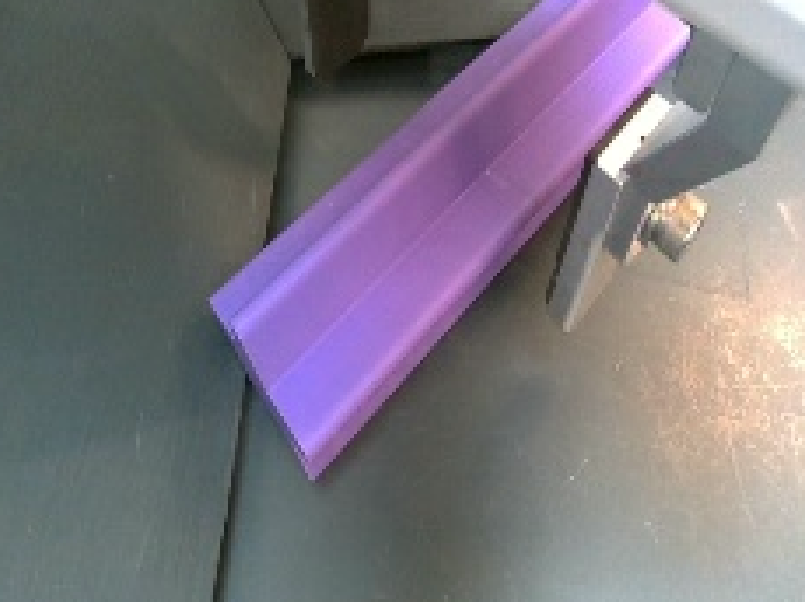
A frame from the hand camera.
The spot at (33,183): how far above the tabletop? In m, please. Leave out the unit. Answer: 0.052
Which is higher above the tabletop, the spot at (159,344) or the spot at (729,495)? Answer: spot at (159,344)
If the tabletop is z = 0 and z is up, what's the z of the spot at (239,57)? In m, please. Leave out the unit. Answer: 0.024
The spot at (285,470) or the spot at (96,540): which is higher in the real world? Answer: spot at (96,540)
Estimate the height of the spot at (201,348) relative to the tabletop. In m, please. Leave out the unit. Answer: 0.018
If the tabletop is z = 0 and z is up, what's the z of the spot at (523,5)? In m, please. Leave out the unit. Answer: 0.017
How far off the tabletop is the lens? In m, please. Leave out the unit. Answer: 0.134
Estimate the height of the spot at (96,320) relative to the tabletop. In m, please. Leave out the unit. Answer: 0.037
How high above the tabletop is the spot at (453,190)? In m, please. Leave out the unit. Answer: 0.030
